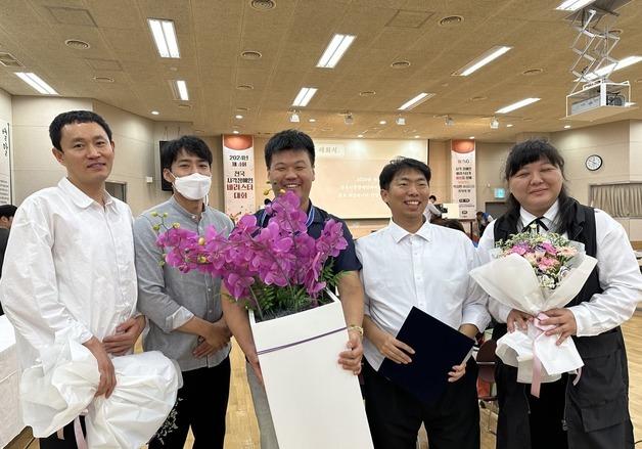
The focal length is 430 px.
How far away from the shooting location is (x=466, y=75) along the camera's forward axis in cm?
771

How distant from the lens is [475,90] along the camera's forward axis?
28.8ft

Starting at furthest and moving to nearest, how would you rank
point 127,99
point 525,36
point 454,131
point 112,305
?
point 454,131 > point 127,99 > point 525,36 > point 112,305

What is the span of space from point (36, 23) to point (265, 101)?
4677mm

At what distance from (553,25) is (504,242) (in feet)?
17.2

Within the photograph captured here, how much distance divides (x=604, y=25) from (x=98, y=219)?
649 cm

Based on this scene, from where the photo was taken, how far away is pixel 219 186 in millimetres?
14383

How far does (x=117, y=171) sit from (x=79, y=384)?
31.8ft

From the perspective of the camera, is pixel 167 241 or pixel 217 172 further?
pixel 217 172

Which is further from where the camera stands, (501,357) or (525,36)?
(525,36)

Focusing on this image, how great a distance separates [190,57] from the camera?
6.57 m

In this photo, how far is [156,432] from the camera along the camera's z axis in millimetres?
1654

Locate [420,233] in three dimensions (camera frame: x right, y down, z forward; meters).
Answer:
(0.44, 0.04, 1.88)

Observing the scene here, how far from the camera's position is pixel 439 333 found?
1.62 m

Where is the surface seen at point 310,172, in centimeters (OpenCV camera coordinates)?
(-4, -21, 176)

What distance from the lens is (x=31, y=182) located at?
8797 millimetres

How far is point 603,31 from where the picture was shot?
5.70 metres

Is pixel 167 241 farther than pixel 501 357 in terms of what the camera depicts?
No

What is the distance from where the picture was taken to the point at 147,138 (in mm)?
11234

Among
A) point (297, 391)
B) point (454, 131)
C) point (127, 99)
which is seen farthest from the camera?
point (454, 131)

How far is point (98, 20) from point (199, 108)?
4.78m

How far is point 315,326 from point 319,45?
5663mm

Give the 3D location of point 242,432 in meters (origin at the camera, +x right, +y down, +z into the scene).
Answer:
(-0.58, 1.55, 3.21)
